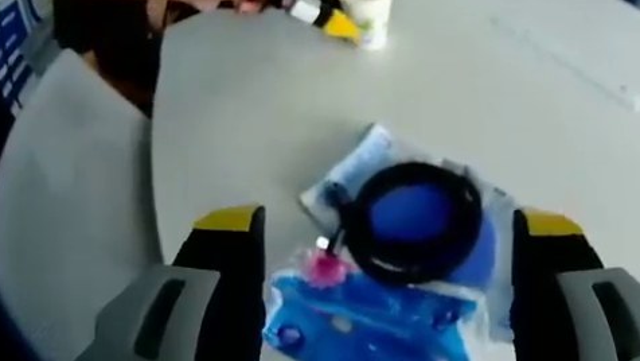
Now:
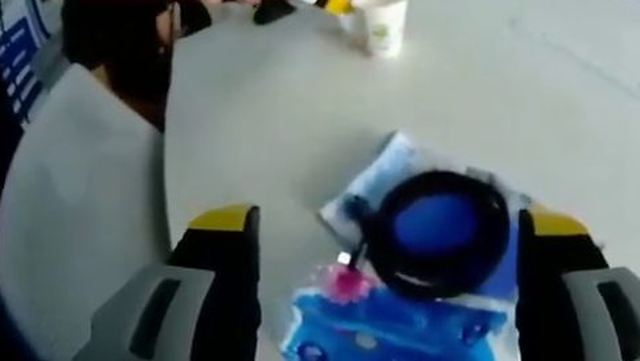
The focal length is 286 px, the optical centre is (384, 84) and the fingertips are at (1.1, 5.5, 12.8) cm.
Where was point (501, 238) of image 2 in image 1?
[473, 229]
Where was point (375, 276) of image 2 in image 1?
[352, 262]
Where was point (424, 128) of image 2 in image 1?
[402, 120]
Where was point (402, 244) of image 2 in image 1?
[378, 231]
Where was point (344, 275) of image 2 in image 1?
[323, 259]
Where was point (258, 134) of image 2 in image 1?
[243, 121]
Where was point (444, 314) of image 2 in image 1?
[416, 300]
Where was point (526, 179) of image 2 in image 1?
[500, 174]
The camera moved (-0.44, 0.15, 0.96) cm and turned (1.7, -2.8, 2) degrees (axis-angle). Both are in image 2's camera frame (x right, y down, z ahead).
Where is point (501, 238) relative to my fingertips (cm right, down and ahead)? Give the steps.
Match in image 1: (473, 229)
Lens distortion: too large to triangulate
Depth: about 17.0 cm
Right of the camera: about 8.3 cm
Down from the camera: about 10.9 cm
Offset = (right, down, depth) - fingertips = (8.3, 10.9, 17.0) - (1.1, 5.5, 12.8) = (7.2, 5.4, 4.2) cm
Between the fingers? no
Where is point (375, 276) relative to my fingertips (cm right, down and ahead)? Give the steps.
Match in image 1: (352, 262)
Lens distortion: too large to triangulate
Depth: about 16.7 cm
Right of the camera: about -0.6 cm
Down from the camera: about 13.4 cm
Offset = (right, down, depth) - fingertips = (-0.6, 13.4, 16.7) - (1.1, 5.5, 12.8) = (-1.7, 7.9, 3.9) cm
Between the fingers? no
